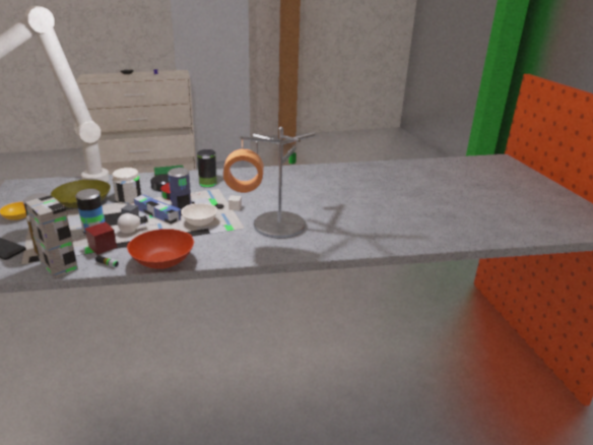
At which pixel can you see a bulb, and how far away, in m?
[131, 223], 1.340 m

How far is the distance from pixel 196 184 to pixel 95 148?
0.373 m

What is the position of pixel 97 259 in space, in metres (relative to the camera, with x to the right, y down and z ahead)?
(-0.516, 0.097, 1.215)

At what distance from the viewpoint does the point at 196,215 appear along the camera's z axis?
1464mm

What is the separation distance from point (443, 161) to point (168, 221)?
3.714 ft

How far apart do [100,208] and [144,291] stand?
0.955 metres

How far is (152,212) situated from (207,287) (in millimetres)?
863

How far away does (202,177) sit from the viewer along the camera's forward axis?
5.445 feet

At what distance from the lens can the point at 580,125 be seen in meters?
1.676

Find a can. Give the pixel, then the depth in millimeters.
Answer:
(180, 188), 1474 millimeters

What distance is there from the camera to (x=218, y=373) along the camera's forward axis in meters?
1.773

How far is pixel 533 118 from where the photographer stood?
1.891m

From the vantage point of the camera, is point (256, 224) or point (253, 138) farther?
point (256, 224)

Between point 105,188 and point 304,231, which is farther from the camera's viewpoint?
point 105,188

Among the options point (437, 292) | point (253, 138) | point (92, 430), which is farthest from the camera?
point (437, 292)

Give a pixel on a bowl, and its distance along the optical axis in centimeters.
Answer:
(160, 247), 128.9 centimeters

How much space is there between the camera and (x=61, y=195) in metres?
1.536

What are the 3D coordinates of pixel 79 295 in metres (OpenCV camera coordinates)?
(-1.002, 0.336, 2.152)

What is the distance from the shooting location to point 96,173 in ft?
5.484

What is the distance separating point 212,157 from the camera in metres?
1.637
